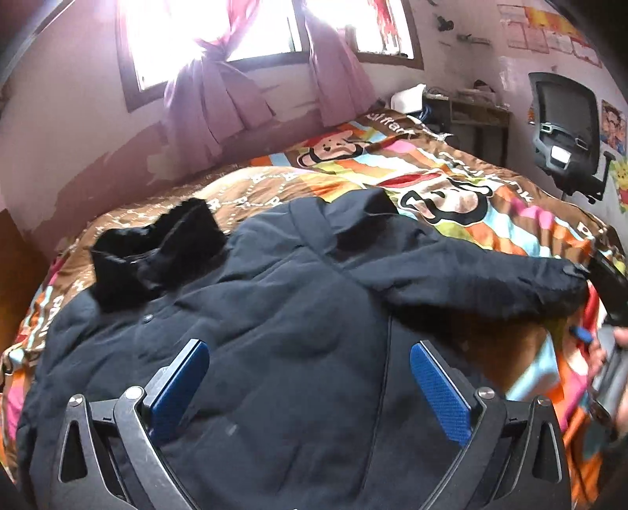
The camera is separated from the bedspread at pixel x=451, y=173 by 0.60 metres.
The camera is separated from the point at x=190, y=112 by 0.73 metres.
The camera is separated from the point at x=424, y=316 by 0.18 metres.
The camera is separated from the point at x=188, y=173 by 0.89 metres.
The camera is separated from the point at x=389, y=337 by 0.17 metres.
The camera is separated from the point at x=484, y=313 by 0.16 metres.
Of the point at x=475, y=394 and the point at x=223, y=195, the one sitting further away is the point at x=223, y=195.
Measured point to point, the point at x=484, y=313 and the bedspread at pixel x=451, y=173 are 0.62 metres apart.
